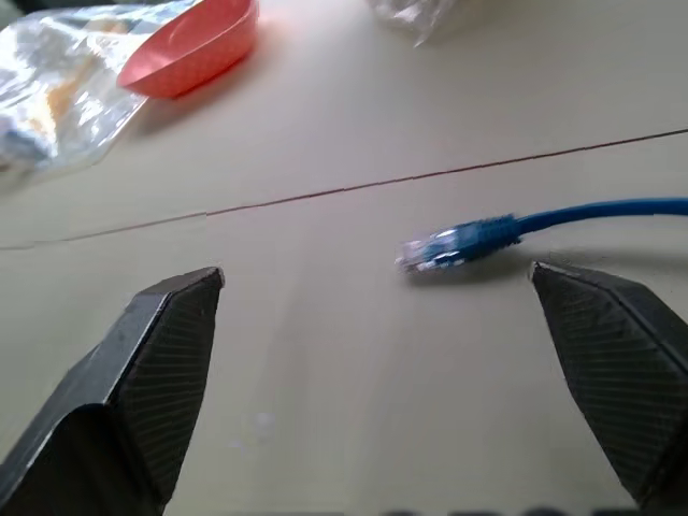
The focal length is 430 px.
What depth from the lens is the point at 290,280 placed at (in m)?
0.167

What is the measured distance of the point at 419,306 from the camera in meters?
0.136

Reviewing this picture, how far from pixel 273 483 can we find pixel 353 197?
0.370 ft

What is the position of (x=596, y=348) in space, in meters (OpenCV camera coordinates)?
(0.046, 0.016, 0.076)

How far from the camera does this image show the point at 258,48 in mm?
356

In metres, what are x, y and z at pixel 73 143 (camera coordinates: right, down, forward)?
(-0.246, -0.106, 0.390)

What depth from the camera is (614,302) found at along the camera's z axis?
0.071 metres

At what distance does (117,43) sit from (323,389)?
464 millimetres

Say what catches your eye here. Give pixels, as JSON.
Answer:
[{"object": "blue Ethernet cable", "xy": [581, 216]}]

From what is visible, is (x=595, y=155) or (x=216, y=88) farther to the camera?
(x=216, y=88)

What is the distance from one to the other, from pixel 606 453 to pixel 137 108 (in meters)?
0.439

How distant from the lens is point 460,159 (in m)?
0.171

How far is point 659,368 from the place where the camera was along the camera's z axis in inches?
2.40

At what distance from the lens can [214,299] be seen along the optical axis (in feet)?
0.297

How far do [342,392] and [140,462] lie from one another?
0.249 feet

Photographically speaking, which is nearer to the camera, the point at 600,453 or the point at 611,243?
the point at 600,453

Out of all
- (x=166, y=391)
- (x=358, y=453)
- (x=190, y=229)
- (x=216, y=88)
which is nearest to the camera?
(x=166, y=391)

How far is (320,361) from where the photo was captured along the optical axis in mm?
139
